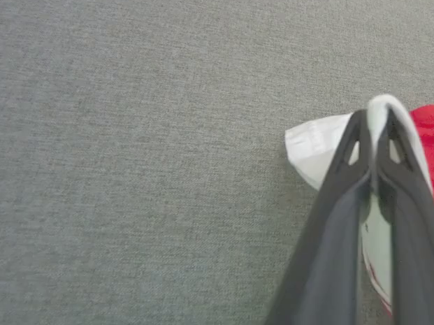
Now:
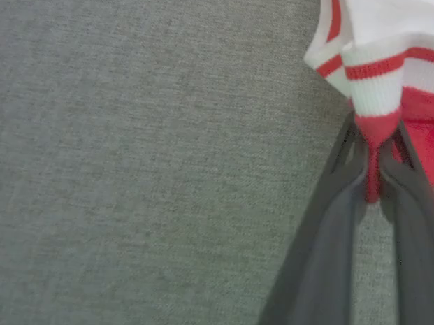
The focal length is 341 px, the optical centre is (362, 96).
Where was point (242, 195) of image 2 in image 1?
[125, 188]
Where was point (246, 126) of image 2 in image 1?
[132, 138]
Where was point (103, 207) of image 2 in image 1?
[3, 203]
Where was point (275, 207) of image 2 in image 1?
[153, 196]
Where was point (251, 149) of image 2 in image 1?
[135, 155]
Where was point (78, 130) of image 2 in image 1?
out of view
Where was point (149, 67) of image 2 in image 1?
[51, 95]
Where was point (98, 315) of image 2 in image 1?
out of view
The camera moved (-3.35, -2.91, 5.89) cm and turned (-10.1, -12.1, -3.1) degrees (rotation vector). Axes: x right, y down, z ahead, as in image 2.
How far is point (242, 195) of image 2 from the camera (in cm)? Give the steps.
In image 1: (125, 188)
Lens distortion: too large to triangulate
Depth ≈ 12.9 cm
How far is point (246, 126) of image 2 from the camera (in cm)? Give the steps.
In image 1: (132, 138)
Lens distortion: small
Without the rotation = (132, 138) rotated by (10.1, 12.1, 3.1) degrees = (225, 67)
Disparity in y = 67 - 126 = -59 px
Pixels from centre = 67 - 96 = -29 px
Depth = (focal length · move down - pixels from centre · move ahead) / disparity = (341 · (-2.91) - (-29) · 5.89) / (-59) = (-992.31 - (-170.81)) / (-59) = -821.5 / (-59) = 13.9 cm
